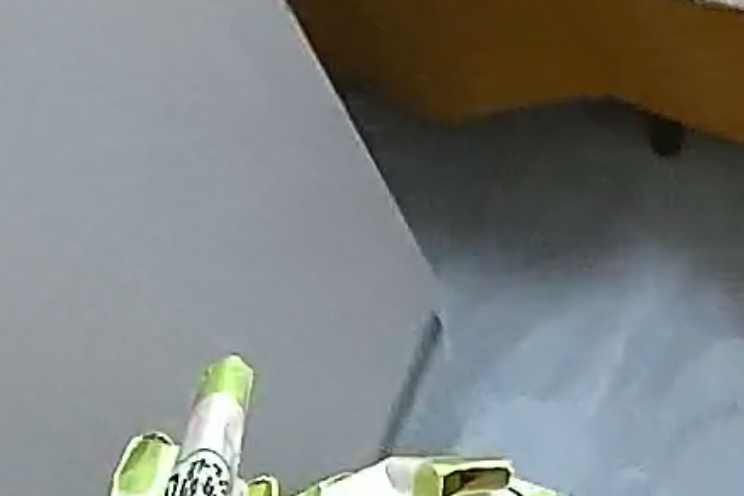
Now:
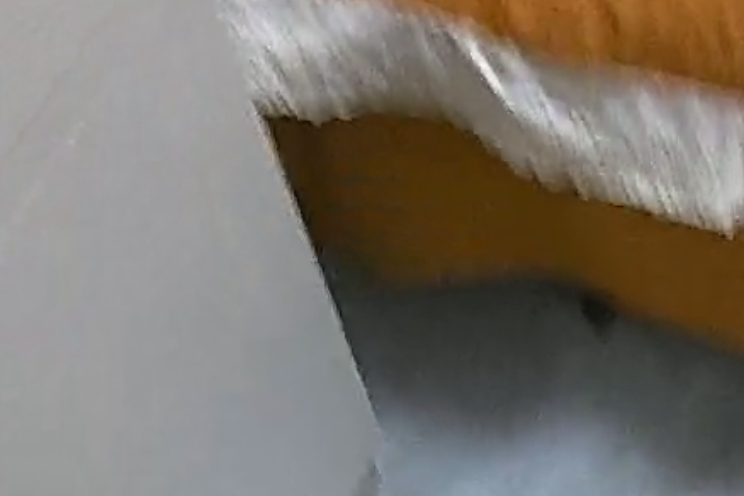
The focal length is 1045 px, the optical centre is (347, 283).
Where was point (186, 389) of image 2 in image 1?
[188, 234]
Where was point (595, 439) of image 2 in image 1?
[672, 274]
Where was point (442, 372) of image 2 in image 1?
[502, 212]
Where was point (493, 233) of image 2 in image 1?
[537, 55]
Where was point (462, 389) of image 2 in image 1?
[526, 232]
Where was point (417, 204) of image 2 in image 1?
[452, 30]
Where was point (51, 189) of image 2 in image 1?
out of view
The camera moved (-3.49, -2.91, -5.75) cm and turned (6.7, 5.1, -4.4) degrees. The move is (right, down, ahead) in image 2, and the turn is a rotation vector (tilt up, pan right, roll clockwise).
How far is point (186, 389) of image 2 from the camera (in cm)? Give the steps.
Match in image 1: (188, 234)
Lens distortion: small
With the camera's turn undone = (188, 234) rotated by (-6.7, -5.1, 4.4) degrees = (91, 341)
Parallax in x = 91 − 186 = -95 px
Pixels from centre = 91 − 347 = -256 px
Depth = (focal length × move right − pixels from centre × move ahead) ÷ parallax = (1045 × (-3.49) − (-256) × (-5.75)) ÷ (-95) = (-3647.05 − 1472) ÷ (-95) = -5119.05 ÷ (-95) = 53.9 cm
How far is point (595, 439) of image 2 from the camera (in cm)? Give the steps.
Match in image 1: (672, 274)
Lens distortion: too large to triangulate
Depth ≈ 93.6 cm
